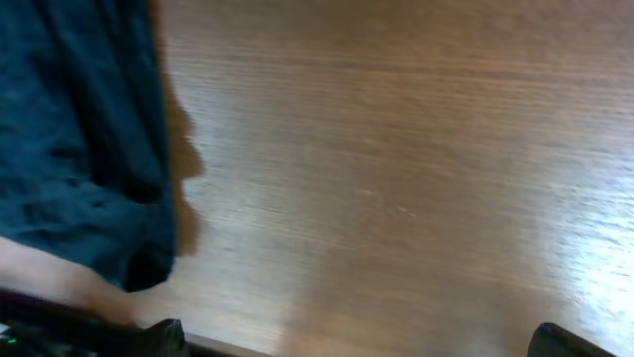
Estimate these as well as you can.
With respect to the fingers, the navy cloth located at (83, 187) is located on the left.
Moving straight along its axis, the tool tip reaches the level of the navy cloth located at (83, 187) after 15.4 cm.
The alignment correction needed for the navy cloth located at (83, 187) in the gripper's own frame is 18.5 cm left and 2.1 cm down.
